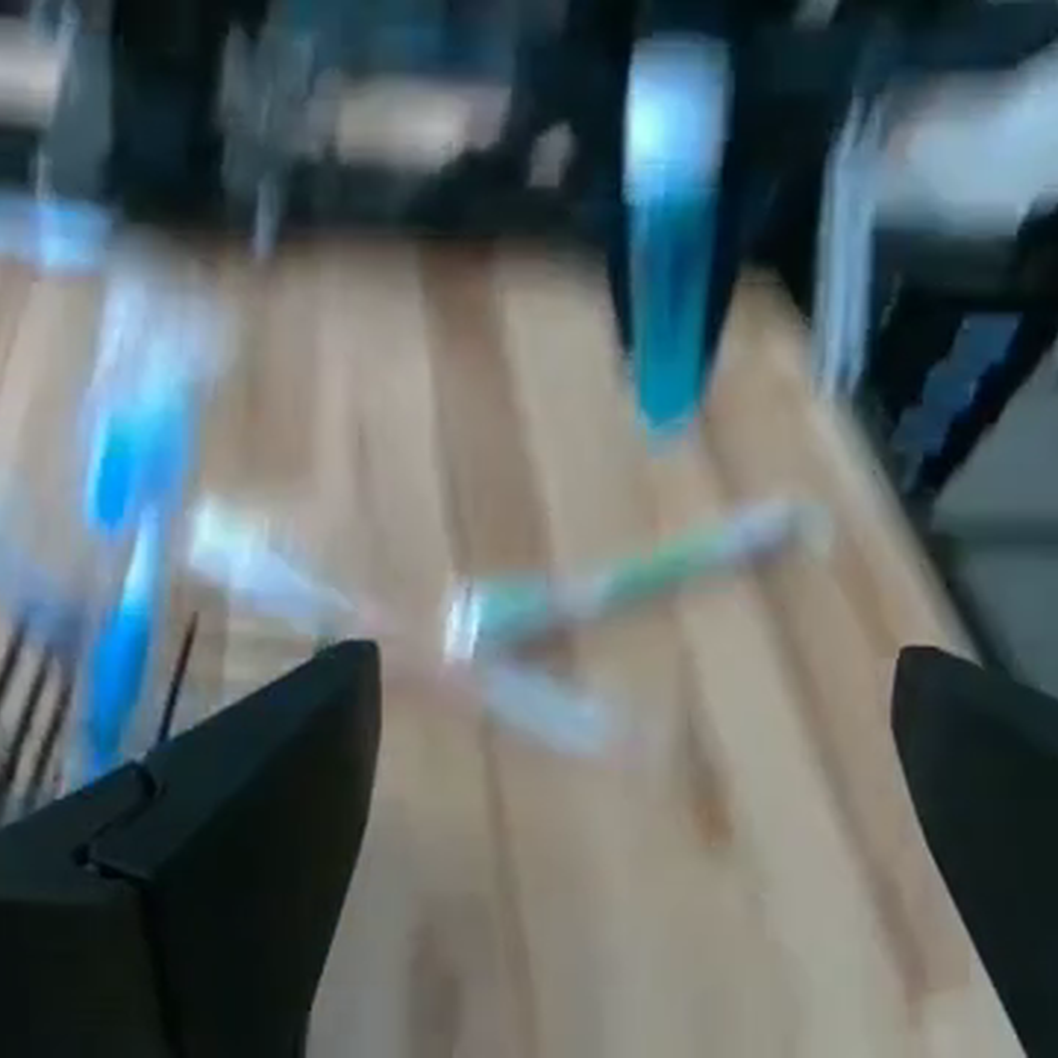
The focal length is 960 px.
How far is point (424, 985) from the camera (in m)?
0.282
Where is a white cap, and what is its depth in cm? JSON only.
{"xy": [680, 63], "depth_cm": 23.4}
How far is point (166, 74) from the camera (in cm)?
46.0
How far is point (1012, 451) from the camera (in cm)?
205.9
